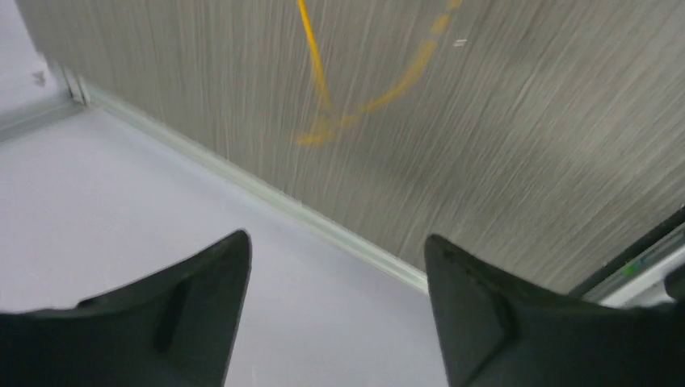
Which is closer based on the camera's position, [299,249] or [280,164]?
[280,164]

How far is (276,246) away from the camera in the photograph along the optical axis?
18.35 inches

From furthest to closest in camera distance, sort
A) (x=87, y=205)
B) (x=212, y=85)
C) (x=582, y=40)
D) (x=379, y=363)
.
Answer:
(x=87, y=205)
(x=379, y=363)
(x=212, y=85)
(x=582, y=40)

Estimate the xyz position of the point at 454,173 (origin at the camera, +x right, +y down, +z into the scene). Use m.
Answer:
(0.090, -0.018, 0.279)

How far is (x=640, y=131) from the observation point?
203mm

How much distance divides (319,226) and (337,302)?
0.315 feet

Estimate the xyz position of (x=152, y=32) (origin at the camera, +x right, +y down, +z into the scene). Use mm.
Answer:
(-194, -167, 353)

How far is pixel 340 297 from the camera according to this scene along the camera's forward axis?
0.43m

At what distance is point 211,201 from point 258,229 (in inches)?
3.25

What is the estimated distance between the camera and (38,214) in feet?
1.40

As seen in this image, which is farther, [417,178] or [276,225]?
[276,225]

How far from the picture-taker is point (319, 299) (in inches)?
16.67

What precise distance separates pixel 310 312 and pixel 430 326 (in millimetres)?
148

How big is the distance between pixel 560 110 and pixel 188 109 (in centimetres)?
36.2

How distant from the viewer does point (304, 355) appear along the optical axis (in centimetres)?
37.4

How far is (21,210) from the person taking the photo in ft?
1.39

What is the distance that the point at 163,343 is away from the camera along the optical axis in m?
0.08

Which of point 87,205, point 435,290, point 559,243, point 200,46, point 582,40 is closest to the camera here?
point 435,290

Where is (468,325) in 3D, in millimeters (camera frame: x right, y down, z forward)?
(35, 36, 97)

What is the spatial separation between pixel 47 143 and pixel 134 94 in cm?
19.7

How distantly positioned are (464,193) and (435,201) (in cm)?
2.7

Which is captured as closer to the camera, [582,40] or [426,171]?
[582,40]

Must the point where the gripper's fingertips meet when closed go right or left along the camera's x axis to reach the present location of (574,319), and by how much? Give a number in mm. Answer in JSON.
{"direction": "right", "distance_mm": 38}

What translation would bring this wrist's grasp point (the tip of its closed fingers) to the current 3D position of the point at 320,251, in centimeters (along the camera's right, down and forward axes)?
(-2.7, 5.8, 32.2)

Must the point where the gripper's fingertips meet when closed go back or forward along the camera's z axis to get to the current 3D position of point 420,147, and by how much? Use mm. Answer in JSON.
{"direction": "forward", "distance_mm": 131}

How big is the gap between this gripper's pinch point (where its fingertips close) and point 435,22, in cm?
16.1

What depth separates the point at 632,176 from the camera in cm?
21.8
